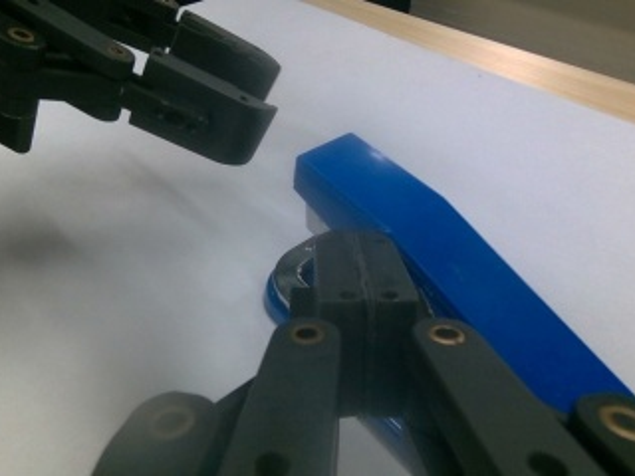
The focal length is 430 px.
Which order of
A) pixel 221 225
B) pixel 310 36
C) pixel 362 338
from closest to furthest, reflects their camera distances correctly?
pixel 362 338, pixel 221 225, pixel 310 36

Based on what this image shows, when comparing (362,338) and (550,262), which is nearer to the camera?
(362,338)

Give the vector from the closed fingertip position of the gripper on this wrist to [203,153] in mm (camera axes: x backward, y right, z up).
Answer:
(-28, -44, 36)

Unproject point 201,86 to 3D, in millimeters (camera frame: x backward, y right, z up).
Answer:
(-126, -34, 45)

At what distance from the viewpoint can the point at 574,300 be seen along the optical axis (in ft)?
0.527

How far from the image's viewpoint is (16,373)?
0.144 meters

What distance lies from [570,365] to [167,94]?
128 millimetres

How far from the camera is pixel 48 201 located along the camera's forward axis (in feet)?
0.686

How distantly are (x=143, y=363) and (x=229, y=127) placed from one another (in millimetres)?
85

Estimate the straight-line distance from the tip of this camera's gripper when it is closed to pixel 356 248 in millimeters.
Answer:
24

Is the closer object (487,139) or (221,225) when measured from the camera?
(221,225)

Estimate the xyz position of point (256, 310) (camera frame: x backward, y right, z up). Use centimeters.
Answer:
(-16.1, -2.3, -2.7)

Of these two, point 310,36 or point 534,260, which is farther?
point 310,36

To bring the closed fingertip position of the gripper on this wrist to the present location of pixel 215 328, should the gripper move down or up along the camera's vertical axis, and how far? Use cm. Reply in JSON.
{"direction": "down", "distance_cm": 2.4}

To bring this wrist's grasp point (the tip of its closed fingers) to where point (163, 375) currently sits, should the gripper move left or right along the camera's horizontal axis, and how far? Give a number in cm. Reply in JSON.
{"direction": "left", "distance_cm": 5.9}

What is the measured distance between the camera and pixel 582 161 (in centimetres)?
22.1

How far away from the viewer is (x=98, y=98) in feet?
0.390

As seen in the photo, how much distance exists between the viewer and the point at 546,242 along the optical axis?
182mm

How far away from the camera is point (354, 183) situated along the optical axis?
0.122m

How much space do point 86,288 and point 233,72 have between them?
0.103 meters

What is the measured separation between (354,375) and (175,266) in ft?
0.403

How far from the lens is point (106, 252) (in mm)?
184

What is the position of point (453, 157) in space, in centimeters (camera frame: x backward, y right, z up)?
(-22.6, 7.1, 4.2)

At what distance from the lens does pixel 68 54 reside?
112 millimetres

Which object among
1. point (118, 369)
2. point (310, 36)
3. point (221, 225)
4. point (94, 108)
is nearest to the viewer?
point (94, 108)

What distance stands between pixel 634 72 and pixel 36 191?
138.2 cm

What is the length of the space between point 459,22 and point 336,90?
1340 millimetres
